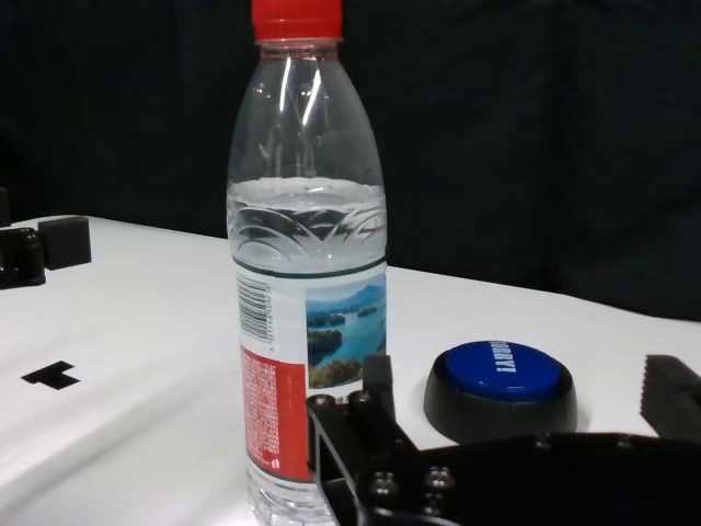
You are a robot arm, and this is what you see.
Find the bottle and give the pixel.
309,274
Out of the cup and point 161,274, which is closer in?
Not in frame.
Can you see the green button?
No.
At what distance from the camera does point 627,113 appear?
Roughly 21 inches.
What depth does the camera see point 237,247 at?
Roughly 10 inches.
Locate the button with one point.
501,384
